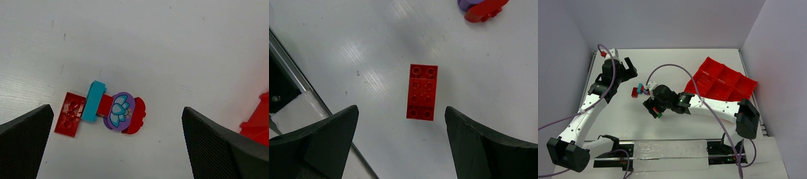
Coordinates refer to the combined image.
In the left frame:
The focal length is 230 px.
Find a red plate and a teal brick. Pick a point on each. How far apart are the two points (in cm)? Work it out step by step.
Red plate: at (71, 112), depth ≈ 35.6 cm
Teal brick: at (94, 102), depth ≈ 35.6 cm
Offset across the image ≈ 4.0 cm
Depth offset = 35.6 − 35.6 = 0.0 cm
Total distance = √(offset across the image² + depth offset²) = √(4.0² + 0.0²) = 4.0 cm
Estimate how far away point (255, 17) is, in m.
0.547
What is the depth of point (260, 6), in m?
0.559
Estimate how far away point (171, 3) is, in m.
0.475
